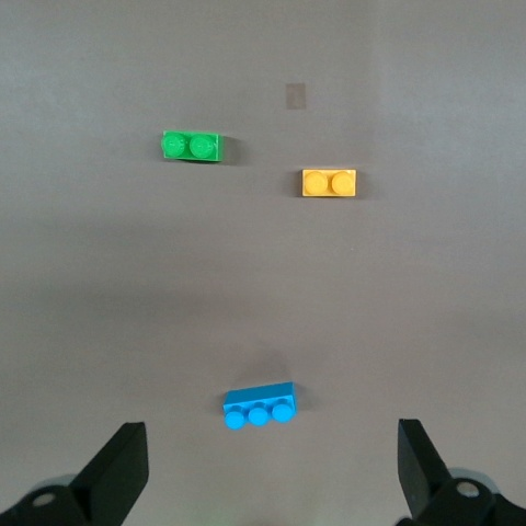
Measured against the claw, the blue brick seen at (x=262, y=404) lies left.
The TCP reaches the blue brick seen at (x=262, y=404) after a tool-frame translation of 4.3 cm to the left, 15.6 cm down and 39.2 cm forward.
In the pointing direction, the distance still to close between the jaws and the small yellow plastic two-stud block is 34.1 cm.
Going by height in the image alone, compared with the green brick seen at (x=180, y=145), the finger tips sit lower.
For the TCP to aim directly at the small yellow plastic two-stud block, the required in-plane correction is 3.3 cm to the right and 13.0 cm up.
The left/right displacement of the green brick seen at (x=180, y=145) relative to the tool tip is 12.9 cm to the left.
